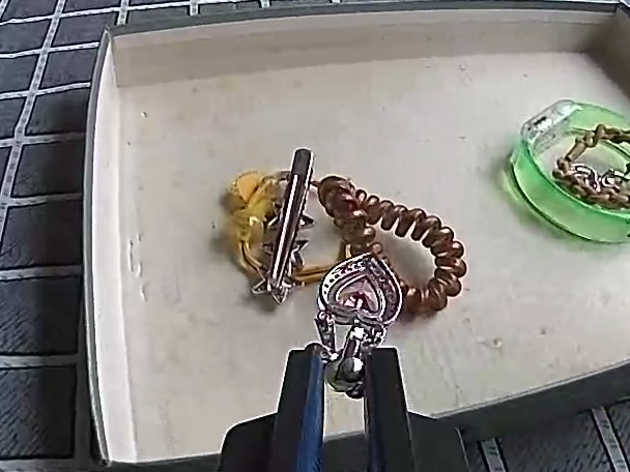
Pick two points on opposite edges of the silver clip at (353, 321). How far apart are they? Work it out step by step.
Physical size ≈ 1.6 cm
Opposite edges: (317, 304), (384, 336)
Apparent size = √((384 − 317)² + (336 − 304)²) = 74 px
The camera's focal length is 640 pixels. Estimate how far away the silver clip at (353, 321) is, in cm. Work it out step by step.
Depth = focal length × physical size ÷ apparent size = 640 × 1.6 ÷ 74 = 13.8 cm
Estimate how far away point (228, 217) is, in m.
0.247
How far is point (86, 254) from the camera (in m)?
0.190
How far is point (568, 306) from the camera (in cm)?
23.0
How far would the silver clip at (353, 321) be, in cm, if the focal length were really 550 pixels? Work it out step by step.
Depth = focal length × physical size ÷ apparent size = 550 × 1.6 ÷ 74 = 11.9 cm
